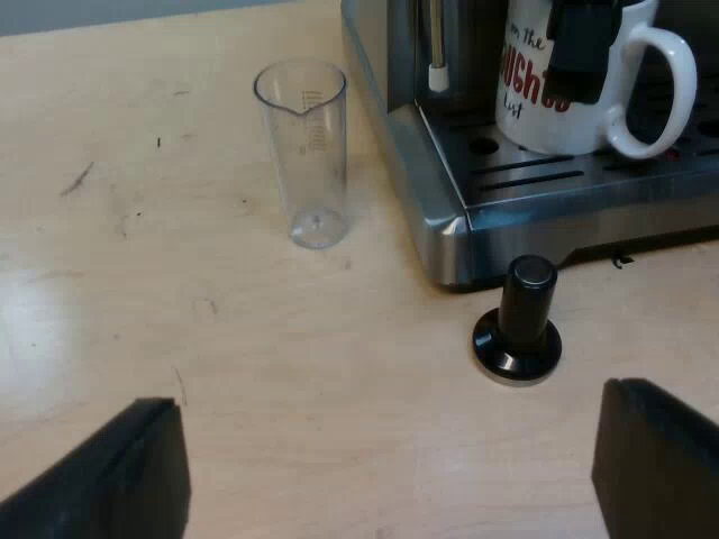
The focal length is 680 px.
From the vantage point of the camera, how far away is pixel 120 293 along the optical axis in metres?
0.432

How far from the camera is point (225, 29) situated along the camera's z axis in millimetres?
650

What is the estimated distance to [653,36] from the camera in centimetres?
35.8

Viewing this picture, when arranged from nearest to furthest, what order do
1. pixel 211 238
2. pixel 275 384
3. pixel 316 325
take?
pixel 275 384, pixel 316 325, pixel 211 238

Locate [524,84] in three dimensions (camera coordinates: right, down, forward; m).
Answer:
(0.091, -0.118, 0.400)

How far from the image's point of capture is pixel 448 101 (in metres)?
0.460

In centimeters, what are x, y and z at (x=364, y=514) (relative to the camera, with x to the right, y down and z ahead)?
(-0.2, 11.1, 33.3)

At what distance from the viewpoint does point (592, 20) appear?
0.848 ft

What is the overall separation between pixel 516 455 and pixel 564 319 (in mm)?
98

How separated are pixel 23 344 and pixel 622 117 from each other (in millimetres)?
380

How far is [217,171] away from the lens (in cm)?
51.1

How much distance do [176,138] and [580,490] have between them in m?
0.390

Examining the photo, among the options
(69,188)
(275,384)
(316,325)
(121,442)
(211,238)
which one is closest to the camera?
(121,442)

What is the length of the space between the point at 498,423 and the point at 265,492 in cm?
12.6

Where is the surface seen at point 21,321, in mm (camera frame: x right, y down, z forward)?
(-212, 21, 420)

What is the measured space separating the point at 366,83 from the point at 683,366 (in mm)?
294

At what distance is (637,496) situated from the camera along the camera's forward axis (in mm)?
105

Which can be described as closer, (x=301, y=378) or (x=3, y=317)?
(x=301, y=378)

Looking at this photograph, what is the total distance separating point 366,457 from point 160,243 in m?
0.213

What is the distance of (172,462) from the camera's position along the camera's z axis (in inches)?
4.41

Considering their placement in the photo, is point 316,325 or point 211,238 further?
point 211,238

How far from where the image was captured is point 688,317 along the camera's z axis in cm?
40.9

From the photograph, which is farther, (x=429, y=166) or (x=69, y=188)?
(x=69, y=188)
